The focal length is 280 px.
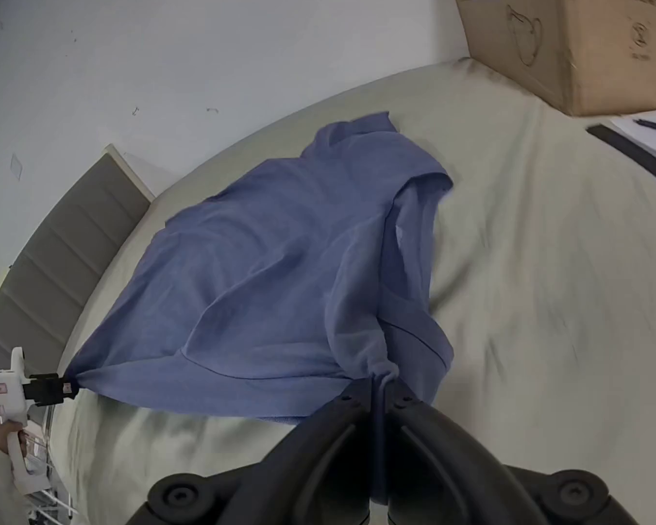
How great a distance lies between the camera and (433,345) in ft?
0.525

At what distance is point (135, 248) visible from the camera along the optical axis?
29.97 inches

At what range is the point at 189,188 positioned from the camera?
864 mm

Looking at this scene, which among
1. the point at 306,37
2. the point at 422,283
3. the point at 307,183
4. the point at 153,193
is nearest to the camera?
the point at 422,283

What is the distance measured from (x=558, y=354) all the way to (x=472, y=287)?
8.1 centimetres

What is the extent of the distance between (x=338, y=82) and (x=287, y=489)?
3.303 ft

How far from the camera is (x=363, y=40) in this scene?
27.21 inches

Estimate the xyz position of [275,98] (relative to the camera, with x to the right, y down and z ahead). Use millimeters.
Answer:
(-209, -580, 877)

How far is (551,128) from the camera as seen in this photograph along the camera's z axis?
0.845 ft

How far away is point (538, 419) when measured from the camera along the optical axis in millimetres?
110

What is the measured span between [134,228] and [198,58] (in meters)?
0.776

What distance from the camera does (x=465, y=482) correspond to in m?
0.043

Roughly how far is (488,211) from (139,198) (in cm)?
145.9

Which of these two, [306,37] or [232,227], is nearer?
[232,227]

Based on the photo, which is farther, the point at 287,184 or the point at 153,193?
the point at 153,193

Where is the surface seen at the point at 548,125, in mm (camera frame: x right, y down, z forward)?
(293, -195, 264)

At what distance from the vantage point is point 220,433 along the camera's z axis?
0.207m

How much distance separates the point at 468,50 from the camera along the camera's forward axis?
0.640m

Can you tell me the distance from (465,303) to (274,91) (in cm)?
97.3

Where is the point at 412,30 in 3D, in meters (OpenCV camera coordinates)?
(0.228, -0.733, 0.640)

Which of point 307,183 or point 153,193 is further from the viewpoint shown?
point 153,193

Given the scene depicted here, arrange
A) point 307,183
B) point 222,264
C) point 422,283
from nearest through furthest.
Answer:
point 422,283 → point 222,264 → point 307,183

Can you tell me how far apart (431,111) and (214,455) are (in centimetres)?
56.9
